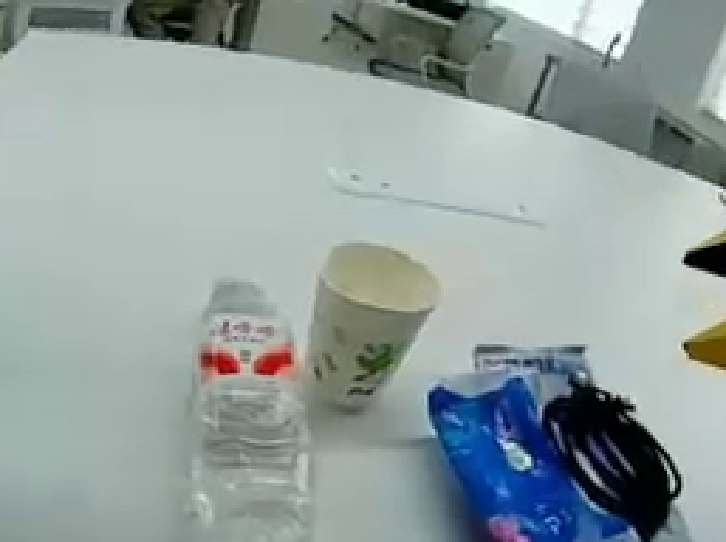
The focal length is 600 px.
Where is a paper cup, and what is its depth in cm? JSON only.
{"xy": [368, 320], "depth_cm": 30.7}
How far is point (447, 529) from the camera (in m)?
0.303
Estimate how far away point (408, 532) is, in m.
0.297
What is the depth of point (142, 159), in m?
0.560
